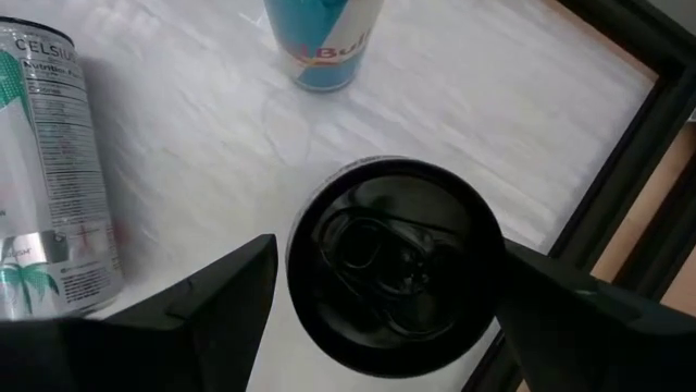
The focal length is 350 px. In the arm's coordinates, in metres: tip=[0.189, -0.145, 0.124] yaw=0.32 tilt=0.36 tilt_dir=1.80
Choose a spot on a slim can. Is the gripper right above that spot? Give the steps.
Slim can: at (61, 278)
Where the gripper would land: (379, 253)
Gap right in the image ≈ -0.155 m
Gap up in the image ≈ -0.025 m
Image right, in the arm's axes = (cos(yaw), sin(yaw)) = (cos(0.32), sin(0.32)) = (0.949, 0.315)
Image up, in the arm's axes = (-sin(yaw), cos(yaw)) = (-0.315, 0.949)
Move = gap right · image right + gap up · image up = -0.155 · (0.949, 0.315) + (-0.025) · (-0.315, 0.949) = (-0.139, -0.073) m
Goal = tip + move = (0.189, -0.145) + (-0.139, -0.073) = (0.050, -0.218) m
Distance to move = √((-0.139)² + (-0.073)²) = 0.157 m
Lined up (within 0.02 m)? 0.157 ≥ 0.02, so no
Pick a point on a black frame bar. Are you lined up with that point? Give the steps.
Black frame bar: at (629, 21)
Where the gripper would land: (379, 253)
Gap right in the image ≈ 0.194 m
Gap up in the image ≈ 0.139 m
Image right, in the arm's axes = (cos(yaw), sin(yaw)) = (cos(0.32), sin(0.32)) = (0.949, 0.315)
Image up, in the arm's axes = (-sin(yaw), cos(yaw)) = (-0.315, 0.949)
Move = gap right · image right + gap up · image up = 0.194 · (0.949, 0.315) + 0.139 · (-0.315, 0.949) = (0.140, 0.193) m
Goal = tip + move = (0.189, -0.145) + (0.140, 0.193) = (0.329, 0.048) m
Distance to move = √(0.140² + 0.193²) = 0.238 m
Lined up (within 0.02 m)? 0.238 ≥ 0.02, so no
